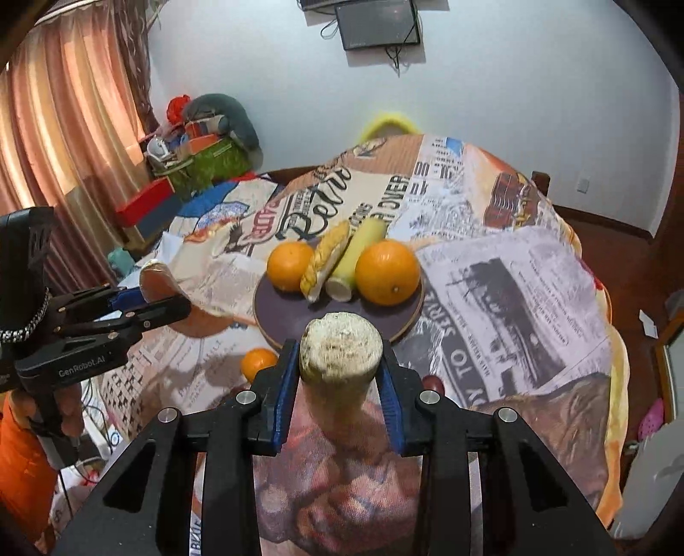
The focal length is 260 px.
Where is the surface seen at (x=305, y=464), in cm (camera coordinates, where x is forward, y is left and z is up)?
(16.8, 2.2, -13.8)

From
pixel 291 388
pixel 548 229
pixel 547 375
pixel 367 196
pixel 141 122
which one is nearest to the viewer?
pixel 291 388

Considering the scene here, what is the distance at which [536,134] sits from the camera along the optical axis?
0.957 metres

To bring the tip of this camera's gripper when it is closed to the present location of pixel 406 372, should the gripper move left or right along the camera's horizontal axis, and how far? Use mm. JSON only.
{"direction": "right", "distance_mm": 26}

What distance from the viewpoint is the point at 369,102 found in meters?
1.203

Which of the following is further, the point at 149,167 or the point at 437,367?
the point at 149,167

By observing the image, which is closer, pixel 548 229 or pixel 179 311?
pixel 179 311

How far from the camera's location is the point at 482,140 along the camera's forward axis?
1136mm

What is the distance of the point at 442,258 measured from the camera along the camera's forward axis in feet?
1.022

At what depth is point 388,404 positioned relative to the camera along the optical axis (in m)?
0.084

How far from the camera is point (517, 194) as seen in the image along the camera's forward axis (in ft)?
1.445

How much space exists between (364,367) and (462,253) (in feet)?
0.894

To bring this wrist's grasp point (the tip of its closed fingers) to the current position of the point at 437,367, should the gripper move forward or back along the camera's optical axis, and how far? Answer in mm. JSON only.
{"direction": "forward", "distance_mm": 87}

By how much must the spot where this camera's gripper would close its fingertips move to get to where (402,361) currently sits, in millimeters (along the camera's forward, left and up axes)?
(99, -60, -34)

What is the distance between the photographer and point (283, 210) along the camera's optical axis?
0.476 meters

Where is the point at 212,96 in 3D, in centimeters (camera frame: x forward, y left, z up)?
(124.6, 77.8, 119.5)

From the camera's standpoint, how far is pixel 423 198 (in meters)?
0.464

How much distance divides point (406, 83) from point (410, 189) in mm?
1055

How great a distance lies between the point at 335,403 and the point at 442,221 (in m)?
0.343

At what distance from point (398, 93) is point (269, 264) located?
4.427 feet

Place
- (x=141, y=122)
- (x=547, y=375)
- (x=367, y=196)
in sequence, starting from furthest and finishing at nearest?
(x=141, y=122) > (x=367, y=196) > (x=547, y=375)

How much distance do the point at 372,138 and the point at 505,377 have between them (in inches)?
58.02

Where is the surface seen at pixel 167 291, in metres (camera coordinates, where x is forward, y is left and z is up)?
(0.162, 0.119, -0.005)

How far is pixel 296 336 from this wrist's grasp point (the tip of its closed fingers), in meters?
0.148

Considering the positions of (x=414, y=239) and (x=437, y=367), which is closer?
(x=437, y=367)

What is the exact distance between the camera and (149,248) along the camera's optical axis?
91.1 cm

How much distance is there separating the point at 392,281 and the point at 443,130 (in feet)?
4.499
